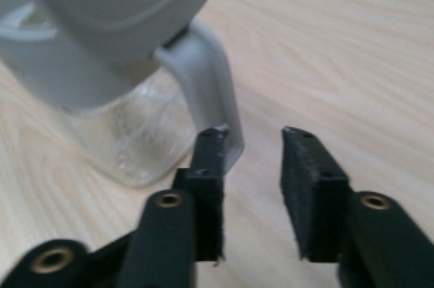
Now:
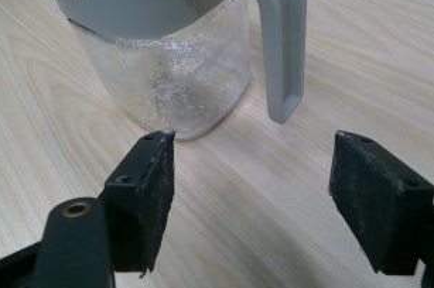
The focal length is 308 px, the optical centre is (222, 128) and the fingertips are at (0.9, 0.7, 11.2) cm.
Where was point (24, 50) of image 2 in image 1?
out of view
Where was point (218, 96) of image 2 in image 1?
[173, 141]
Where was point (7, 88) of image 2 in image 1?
out of view
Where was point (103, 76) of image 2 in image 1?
[64, 130]
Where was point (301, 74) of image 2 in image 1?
[238, 127]
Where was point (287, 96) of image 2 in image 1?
[229, 149]
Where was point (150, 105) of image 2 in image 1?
[108, 153]
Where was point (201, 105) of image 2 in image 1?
[157, 150]
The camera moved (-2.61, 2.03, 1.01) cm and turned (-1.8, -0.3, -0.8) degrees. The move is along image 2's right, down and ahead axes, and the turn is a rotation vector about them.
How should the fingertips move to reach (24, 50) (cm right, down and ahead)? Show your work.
Match in image 1: out of view, so can't triangulate
Depth: about 23.4 cm
Right of the camera: about -15.2 cm
Down from the camera: about -6.0 cm
Offset = (right, down, depth) - fingertips = (-15.2, -6.0, 23.4) - (0.9, 0.7, 11.2) = (-16.1, -6.7, 12.2) cm
Would the fingertips close on that exact spot? no
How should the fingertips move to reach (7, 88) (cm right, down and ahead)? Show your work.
Match in image 1: out of view, so can't triangulate
Depth: about 20.8 cm
Right of the camera: about -14.7 cm
Down from the camera: about -2.7 cm
Offset = (right, down, depth) - fingertips = (-14.7, -2.7, 20.8) - (0.9, 0.7, 11.2) = (-15.6, -3.4, 9.6) cm
Would the fingertips close on that exact spot? no
